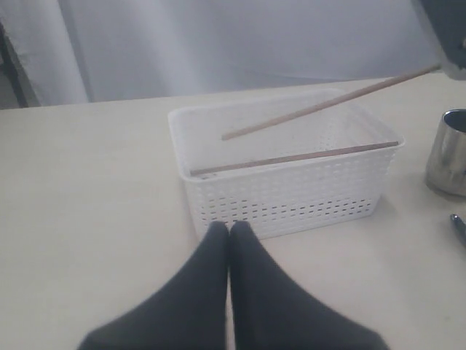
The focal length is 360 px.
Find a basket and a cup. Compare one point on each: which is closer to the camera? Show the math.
Basket: at (284, 183), depth ≈ 32.9 cm
Cup: at (448, 153), depth ≈ 38.9 cm
Comparison: 32.9 < 38.9
Closer to the camera: basket
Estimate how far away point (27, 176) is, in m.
0.494
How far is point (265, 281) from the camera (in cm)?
7.6
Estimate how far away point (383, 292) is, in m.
0.315
